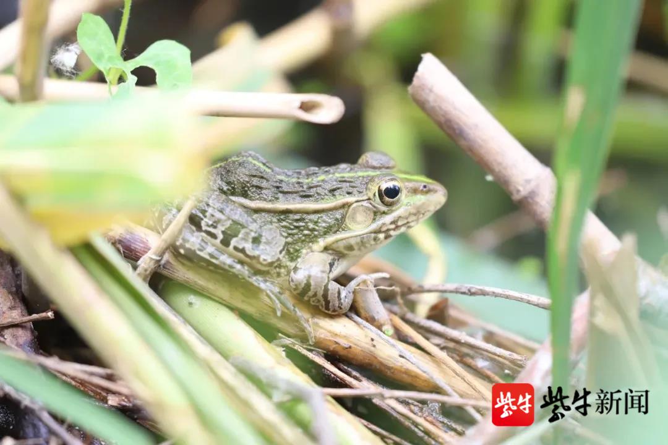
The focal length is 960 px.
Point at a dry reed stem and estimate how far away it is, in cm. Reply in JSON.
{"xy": [482, 292], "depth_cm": 20.7}
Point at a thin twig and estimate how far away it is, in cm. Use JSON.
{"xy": [406, 395], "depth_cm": 17.5}
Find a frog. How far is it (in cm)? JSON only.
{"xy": [301, 224], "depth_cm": 23.2}
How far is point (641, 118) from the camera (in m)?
0.312
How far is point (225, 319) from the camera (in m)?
0.193
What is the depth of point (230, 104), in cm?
19.5
